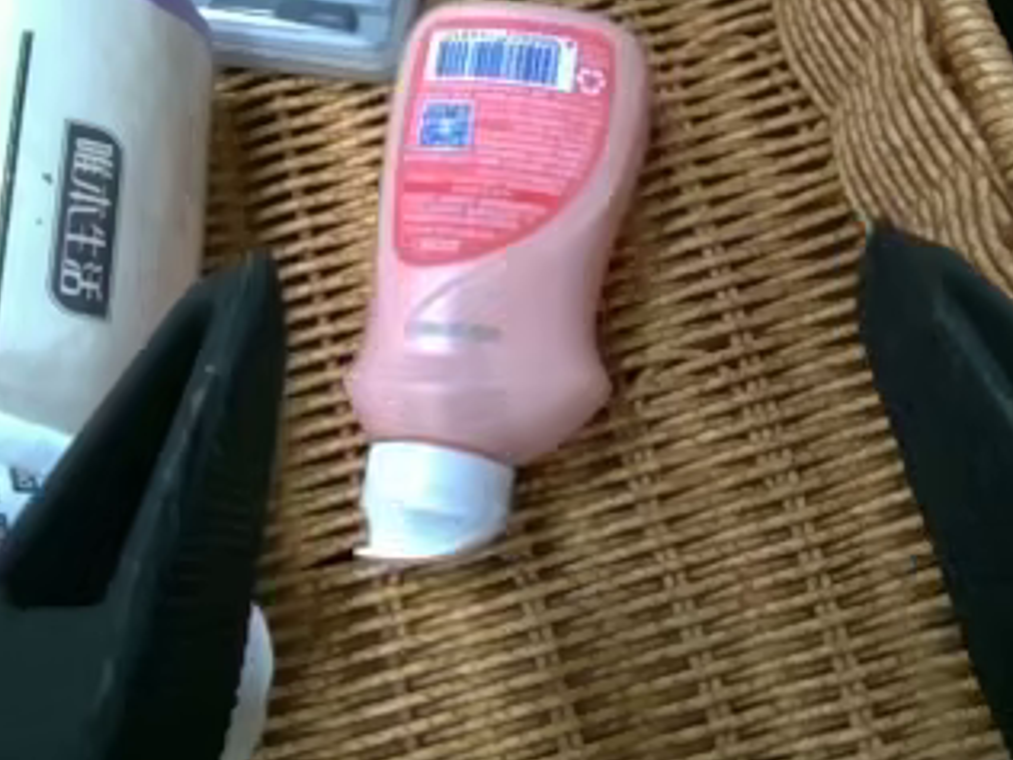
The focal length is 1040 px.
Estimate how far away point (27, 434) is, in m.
0.160
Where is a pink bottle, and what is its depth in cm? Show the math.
Position in the image: (517, 133)
Endpoints: (453, 553), (536, 8)
Size in pixels = √((536 - 453)² + (553 - 8)²) = 551 px
Actual size ≈ 11.0 cm
Depth = focal length · actual size / size in pixels = 1040 · 11.0 / 551 = 20.8 cm
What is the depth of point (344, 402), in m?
0.226
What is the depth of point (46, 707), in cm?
6.8
